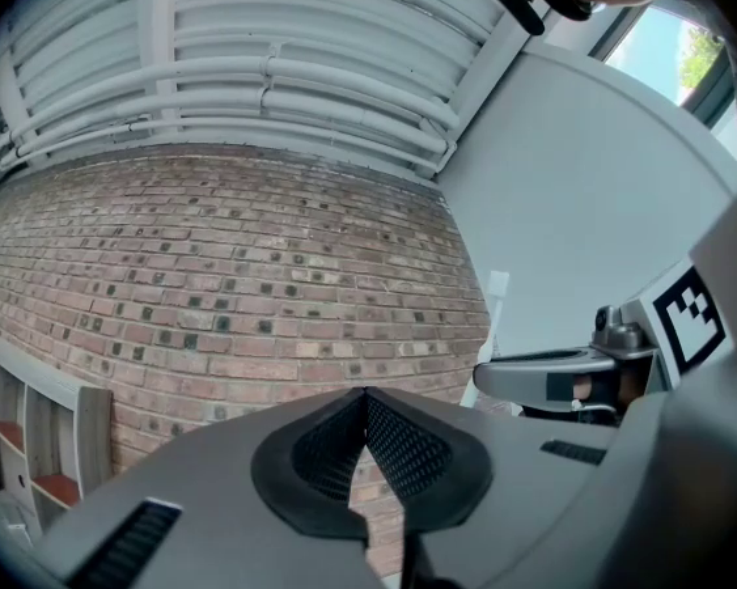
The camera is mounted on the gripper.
real distance point (x=426, y=183) to point (x=530, y=172): 67 cm
point (x=530, y=172) distance to camera: 69 cm
nearest to cam (point (x=372, y=225)|point (x=291, y=317)): Point (x=291, y=317)
distance from camera to point (x=305, y=309): 56 cm
lens-to-point (x=346, y=245) distance: 72 cm
estimated depth of point (x=426, y=183): 121 cm
